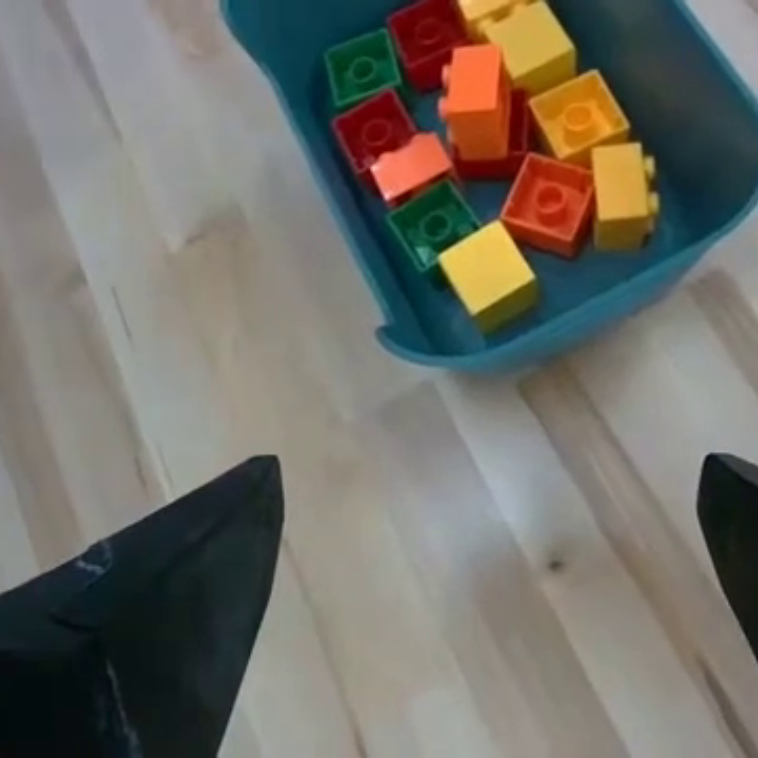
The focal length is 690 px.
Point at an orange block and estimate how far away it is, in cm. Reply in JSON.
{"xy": [472, 106], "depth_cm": 26.5}
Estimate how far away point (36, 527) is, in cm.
32.4
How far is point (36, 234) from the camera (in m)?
0.36
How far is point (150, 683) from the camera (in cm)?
6.6
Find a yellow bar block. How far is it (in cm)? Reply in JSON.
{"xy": [485, 270], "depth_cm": 27.4}
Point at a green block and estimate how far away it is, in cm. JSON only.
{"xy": [358, 62], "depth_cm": 31.5}
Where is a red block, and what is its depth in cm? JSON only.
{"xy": [552, 198], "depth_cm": 29.1}
